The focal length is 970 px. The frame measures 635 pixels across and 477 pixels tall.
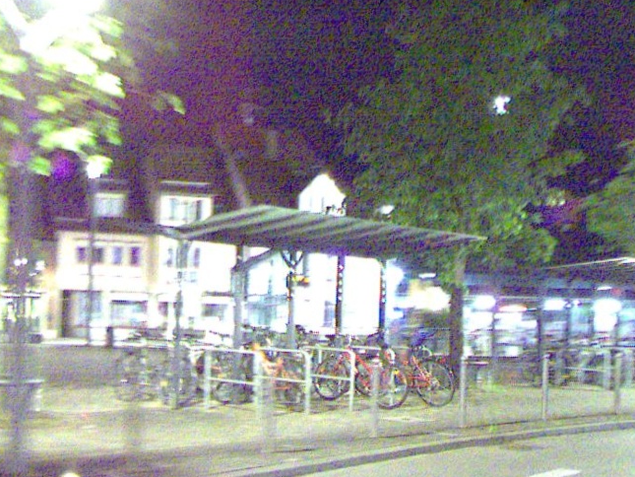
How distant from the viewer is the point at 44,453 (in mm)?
8622

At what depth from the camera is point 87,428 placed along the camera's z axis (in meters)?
10.4

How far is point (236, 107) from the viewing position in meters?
69.5

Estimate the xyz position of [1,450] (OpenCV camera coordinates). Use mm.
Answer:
(-2667, 1742, 7870)

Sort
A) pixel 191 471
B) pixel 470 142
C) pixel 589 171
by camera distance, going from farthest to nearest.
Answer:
pixel 589 171 → pixel 470 142 → pixel 191 471

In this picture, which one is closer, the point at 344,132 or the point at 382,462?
the point at 382,462

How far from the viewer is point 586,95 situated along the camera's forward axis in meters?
18.7

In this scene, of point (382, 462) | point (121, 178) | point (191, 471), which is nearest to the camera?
point (191, 471)

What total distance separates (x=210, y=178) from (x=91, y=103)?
5306 cm

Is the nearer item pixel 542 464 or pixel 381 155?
pixel 542 464

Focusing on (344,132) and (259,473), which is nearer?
(259,473)

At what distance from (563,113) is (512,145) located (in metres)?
2.54

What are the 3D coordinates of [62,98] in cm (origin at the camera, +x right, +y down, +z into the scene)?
(-287, -154, 1077)

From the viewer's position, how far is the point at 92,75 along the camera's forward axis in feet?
33.2

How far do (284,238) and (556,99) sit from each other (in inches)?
245

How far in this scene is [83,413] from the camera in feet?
37.2

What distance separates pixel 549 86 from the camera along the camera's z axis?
18668mm

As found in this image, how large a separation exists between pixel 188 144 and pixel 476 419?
5022 cm

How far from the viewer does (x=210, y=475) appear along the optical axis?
8.55m

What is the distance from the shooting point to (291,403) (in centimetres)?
1383

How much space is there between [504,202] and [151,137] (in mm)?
48540

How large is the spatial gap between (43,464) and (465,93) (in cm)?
1179

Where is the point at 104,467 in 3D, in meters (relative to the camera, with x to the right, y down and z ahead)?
(-1.84, 1.93, 8.28)
